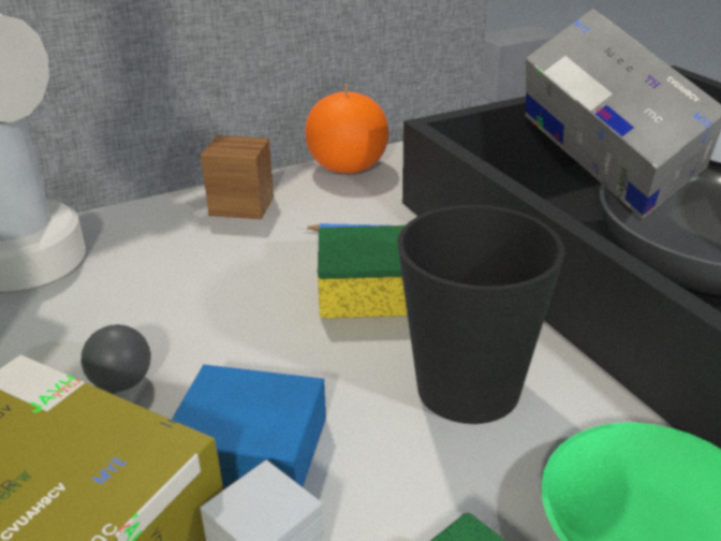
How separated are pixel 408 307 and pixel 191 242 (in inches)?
10.15

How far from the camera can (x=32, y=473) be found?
0.328 m

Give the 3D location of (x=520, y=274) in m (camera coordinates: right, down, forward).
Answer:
(0.093, 0.002, 0.447)

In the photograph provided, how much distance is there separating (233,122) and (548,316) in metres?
0.662

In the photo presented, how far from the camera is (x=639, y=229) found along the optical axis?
592mm

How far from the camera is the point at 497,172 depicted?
0.544 meters

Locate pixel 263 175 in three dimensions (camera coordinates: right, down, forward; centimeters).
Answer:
(-8.0, -7.9, 64.2)

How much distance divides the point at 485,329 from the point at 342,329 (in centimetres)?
14.7

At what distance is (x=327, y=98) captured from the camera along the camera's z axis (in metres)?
0.693

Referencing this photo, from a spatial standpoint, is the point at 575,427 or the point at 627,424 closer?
the point at 627,424

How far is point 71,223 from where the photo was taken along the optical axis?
575mm

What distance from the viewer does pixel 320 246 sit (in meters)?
0.533

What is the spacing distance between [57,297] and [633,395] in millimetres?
393

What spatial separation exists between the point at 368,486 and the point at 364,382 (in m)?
0.082

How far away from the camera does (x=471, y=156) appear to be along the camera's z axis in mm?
568

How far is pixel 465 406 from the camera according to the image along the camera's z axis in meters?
0.430

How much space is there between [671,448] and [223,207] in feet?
1.302

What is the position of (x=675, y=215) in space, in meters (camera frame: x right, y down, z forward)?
(0.249, -0.044, 0.609)

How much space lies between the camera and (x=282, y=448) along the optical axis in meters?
0.383
